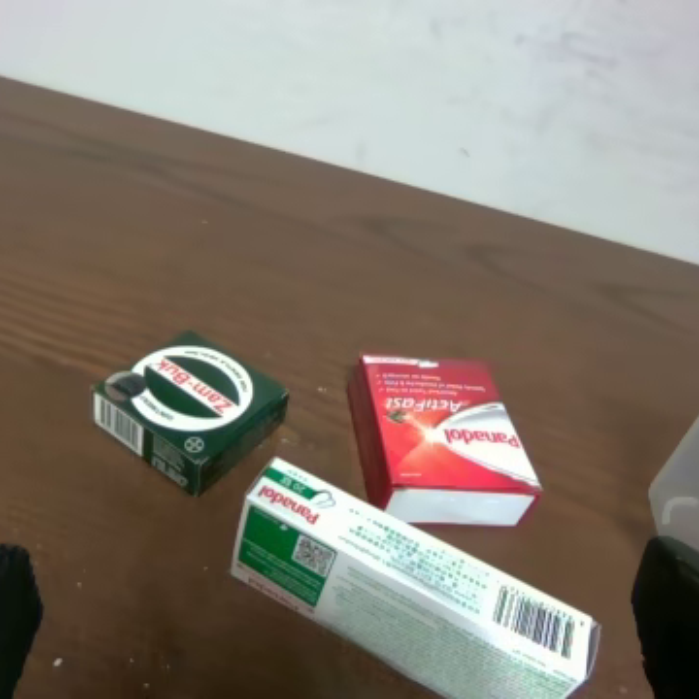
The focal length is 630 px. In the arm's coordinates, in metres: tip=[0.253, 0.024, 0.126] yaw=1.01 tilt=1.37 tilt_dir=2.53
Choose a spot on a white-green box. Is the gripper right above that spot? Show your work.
White-green box: pixel (412, 579)
Where the gripper would land: below the picture
Gap right in the picture ~ 0.051 m
Gap up in the picture ~ 0.062 m
Picture right, in the arm's axes = (cos(yaw), sin(yaw)) = (cos(1.01), sin(1.01)) = (0.532, 0.847)
Picture up, in the arm's axes = (-sin(yaw), cos(yaw)) = (-0.847, 0.532)
Move = gap right * picture right + gap up * picture up = 0.051 * (0.532, 0.847) + 0.062 * (-0.847, 0.532) = (-0.025, 0.076) m
New position = tip + move = (0.253, 0.024) + (-0.025, 0.076) = (0.228, 0.100) m
Distance to move = sqrt((-0.025)**2 + 0.076**2) = 0.080 m
Lined up (within 0.02 m)? 0.080 >= 0.02, so no
